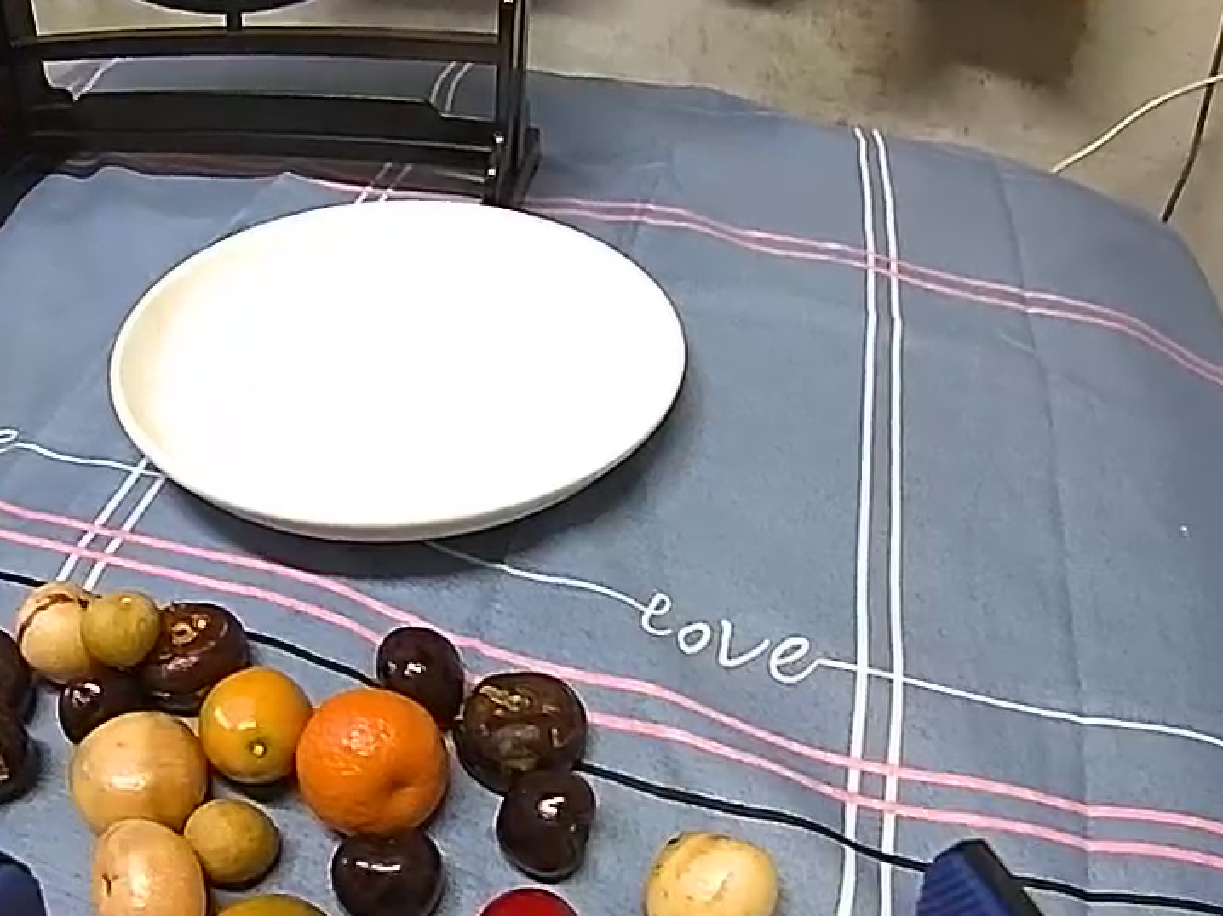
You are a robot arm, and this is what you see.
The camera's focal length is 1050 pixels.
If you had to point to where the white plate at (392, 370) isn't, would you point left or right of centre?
Right
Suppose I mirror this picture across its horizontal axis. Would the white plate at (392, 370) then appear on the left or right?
Left
